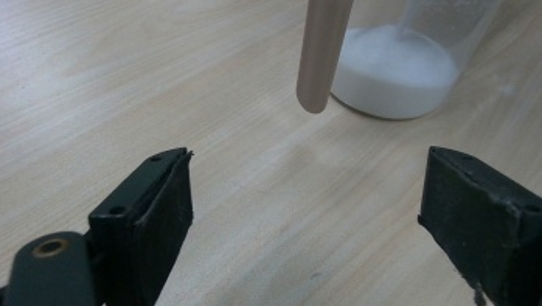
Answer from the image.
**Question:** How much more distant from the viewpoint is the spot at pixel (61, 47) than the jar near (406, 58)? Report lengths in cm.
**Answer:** ~6.9cm

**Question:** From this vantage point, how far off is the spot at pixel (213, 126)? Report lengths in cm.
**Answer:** ~18.4cm

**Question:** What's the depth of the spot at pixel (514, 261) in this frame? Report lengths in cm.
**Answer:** ~6.4cm

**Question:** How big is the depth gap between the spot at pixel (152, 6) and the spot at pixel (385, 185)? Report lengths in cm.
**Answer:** ~9.2cm

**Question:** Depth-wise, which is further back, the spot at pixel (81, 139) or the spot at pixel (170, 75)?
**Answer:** The spot at pixel (170, 75)

